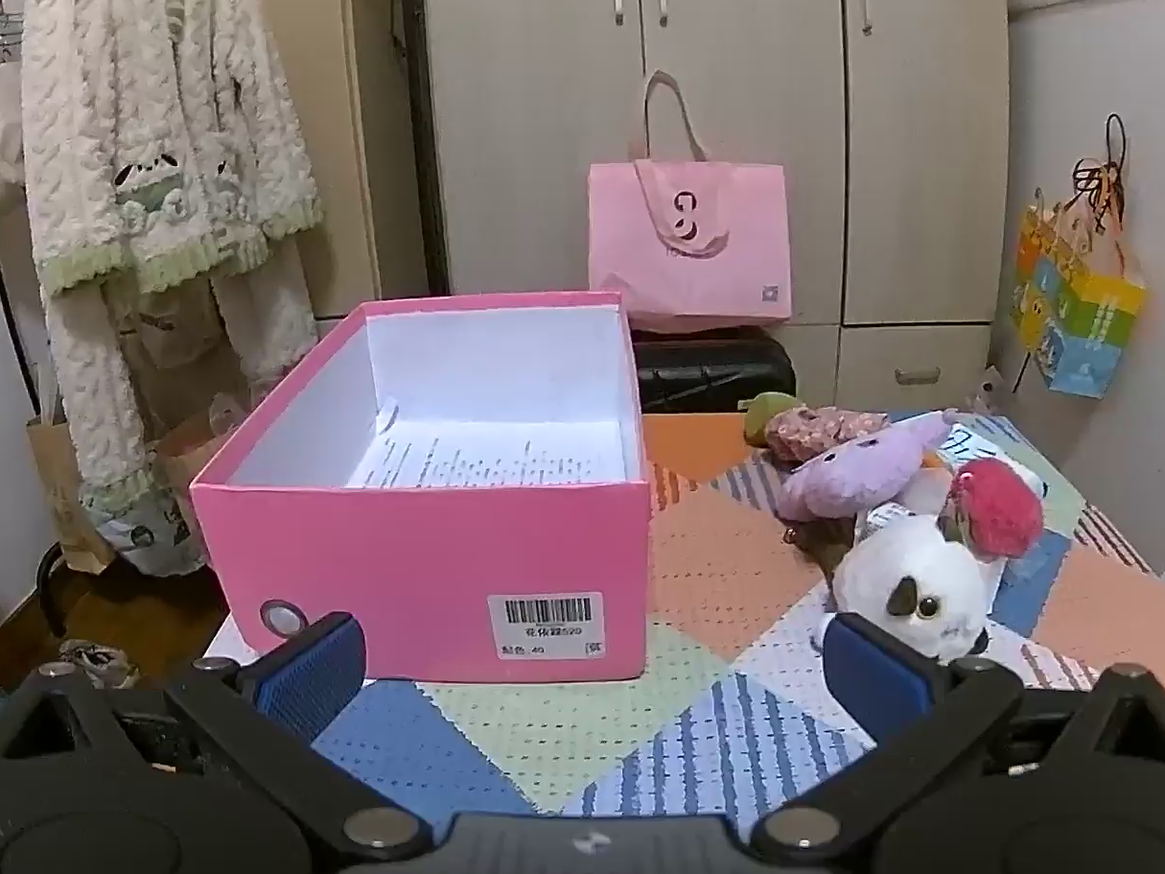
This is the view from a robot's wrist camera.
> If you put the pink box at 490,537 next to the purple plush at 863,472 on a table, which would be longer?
the pink box
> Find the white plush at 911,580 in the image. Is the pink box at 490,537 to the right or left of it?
left
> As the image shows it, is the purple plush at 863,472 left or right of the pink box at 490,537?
right
